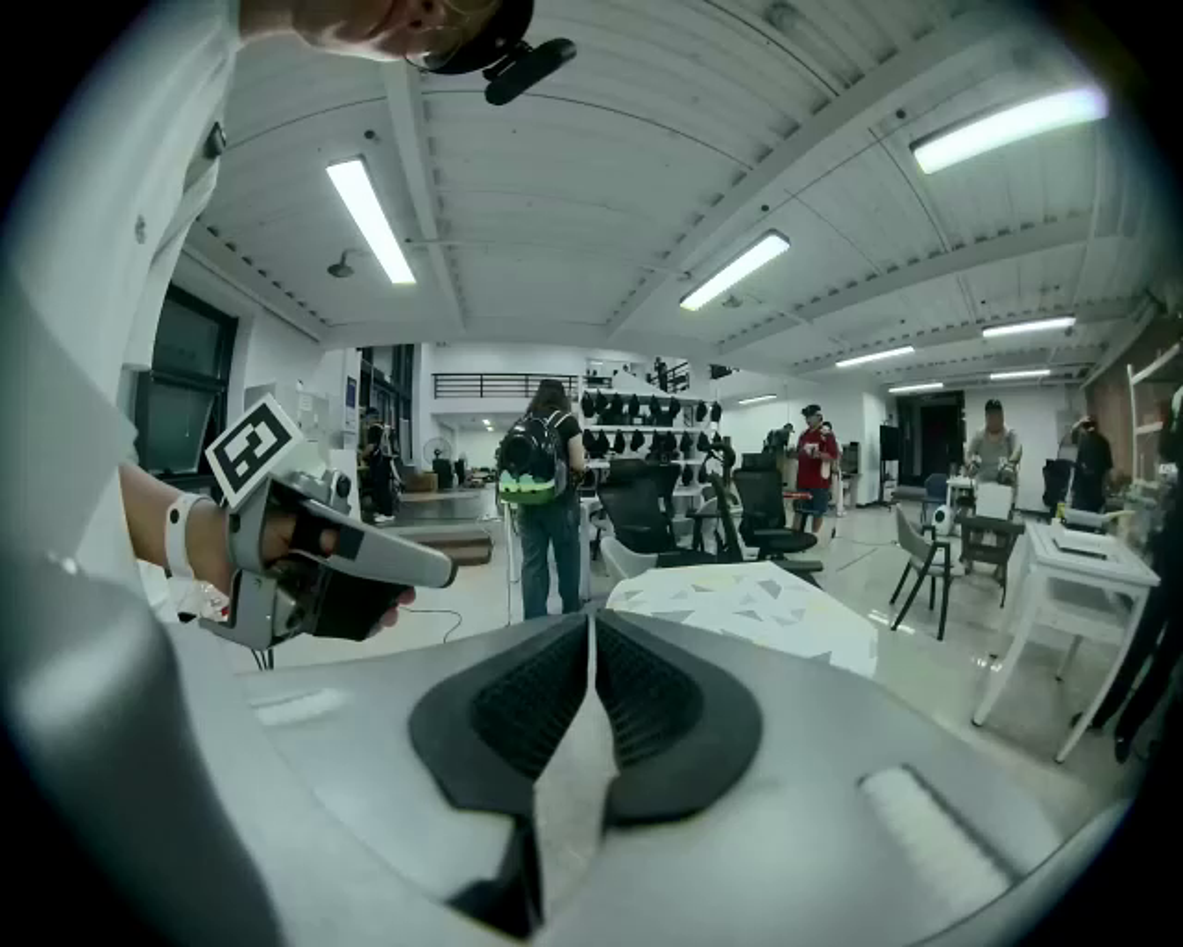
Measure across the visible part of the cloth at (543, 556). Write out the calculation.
True size ≈ 35.2 cm
Endpoints: (524, 557), (580, 555)
Size in pixels = √((580 − 524)² + (557 − 555)²) = 56 px
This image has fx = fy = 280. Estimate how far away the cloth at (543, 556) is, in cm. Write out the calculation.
Depth = focal length × true size ÷ size in pixels = 280 × 35.2 ÷ 56 = 176.0 cm
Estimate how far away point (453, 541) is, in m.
2.820
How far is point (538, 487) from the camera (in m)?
1.539
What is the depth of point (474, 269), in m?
2.095
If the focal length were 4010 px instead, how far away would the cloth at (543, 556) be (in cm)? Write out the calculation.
Depth = focal length × true size ÷ size in pixels = 4010 × 35.2 ÷ 56 = 2520.6 cm
